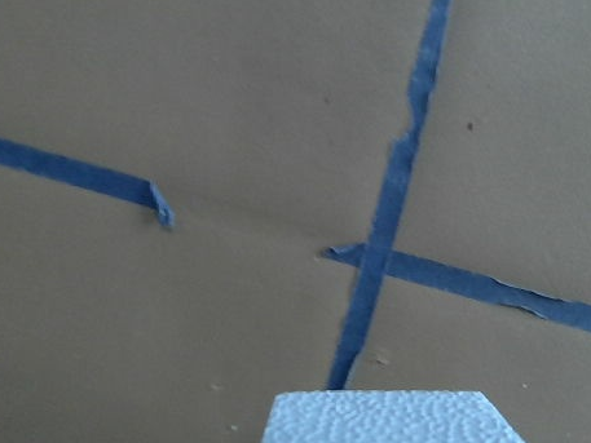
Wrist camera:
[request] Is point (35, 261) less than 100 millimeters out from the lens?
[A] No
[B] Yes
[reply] [A] No
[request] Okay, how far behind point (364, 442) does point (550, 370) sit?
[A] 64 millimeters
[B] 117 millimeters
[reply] [B] 117 millimeters
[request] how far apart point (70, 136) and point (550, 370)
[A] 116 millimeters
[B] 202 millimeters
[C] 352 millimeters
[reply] [B] 202 millimeters
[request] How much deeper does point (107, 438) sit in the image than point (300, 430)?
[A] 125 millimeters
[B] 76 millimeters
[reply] [A] 125 millimeters
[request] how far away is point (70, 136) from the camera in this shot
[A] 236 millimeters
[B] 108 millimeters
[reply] [A] 236 millimeters
